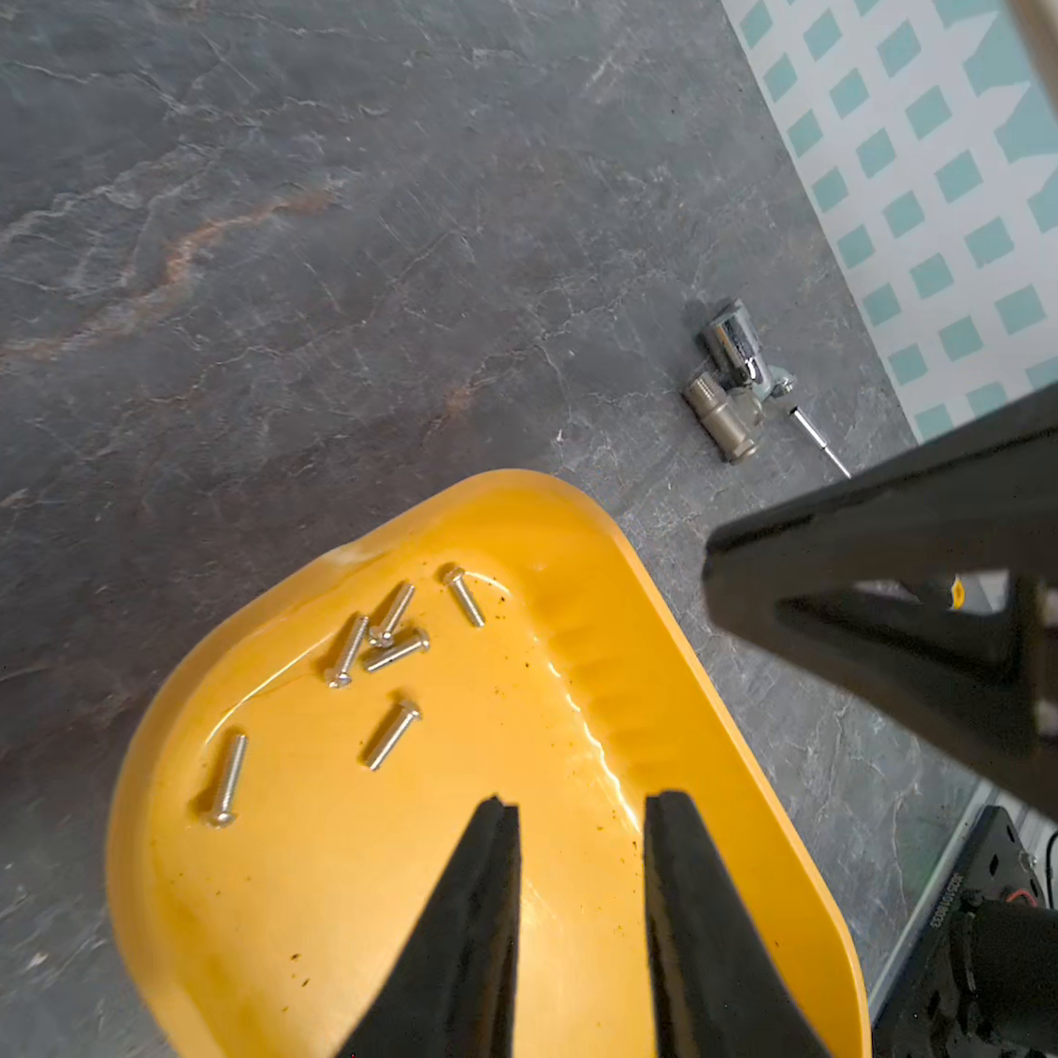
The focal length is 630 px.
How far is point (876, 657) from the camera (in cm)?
12.7
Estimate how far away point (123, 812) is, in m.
0.13
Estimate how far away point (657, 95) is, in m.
0.47
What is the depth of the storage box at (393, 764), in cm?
19.0
